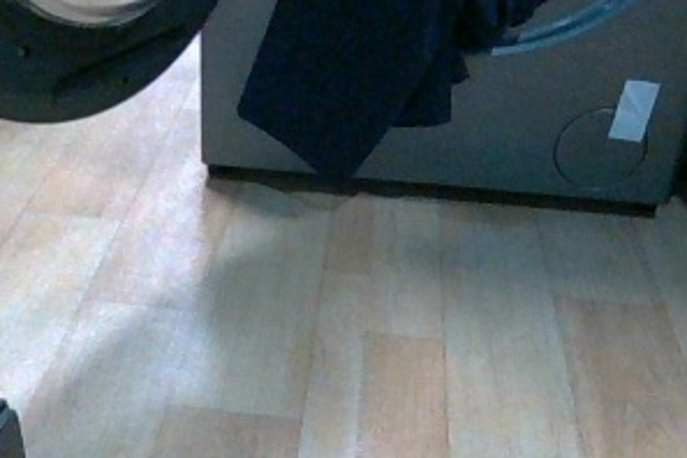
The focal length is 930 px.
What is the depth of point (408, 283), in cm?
106.7
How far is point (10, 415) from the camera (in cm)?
9.7
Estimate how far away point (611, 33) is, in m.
1.09
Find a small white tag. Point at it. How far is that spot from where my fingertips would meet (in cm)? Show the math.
Where the fingertips would meet: at (395, 438), depth ≈ 10.2 cm
Small white tag: at (639, 95), depth ≈ 112.9 cm
Forward = object depth − fingertip depth = 112.9 − 10.2 = 102.7 cm
Right of the fingertips ≈ 40.4 cm
Down from the fingertips ≈ -23.3 cm
Distance = √(forward² + right² + down²) = √(102.7² + 40.4² + (-23.3)²) = 112.8 cm
